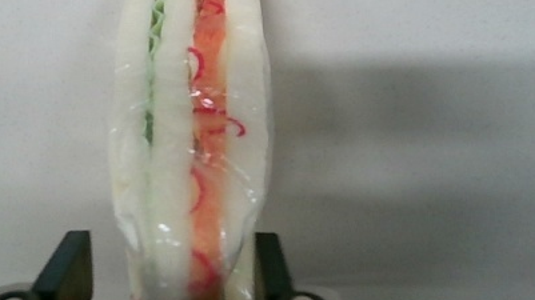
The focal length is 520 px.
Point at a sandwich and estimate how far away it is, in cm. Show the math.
Pixel: (190, 124)
Opposite edges: (110, 168), (270, 165)
Apparent size = √((270 - 110)² + (168 - 165)²) = 160 px
True size ≈ 4.3 cm
Distance = focal length × true size / apparent size = 520 × 4.3 / 160 = 14.0 cm
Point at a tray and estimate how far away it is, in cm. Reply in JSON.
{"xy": [450, 30], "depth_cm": 20.3}
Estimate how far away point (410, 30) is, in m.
0.205
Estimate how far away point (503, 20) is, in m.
0.200
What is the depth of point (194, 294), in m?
0.132
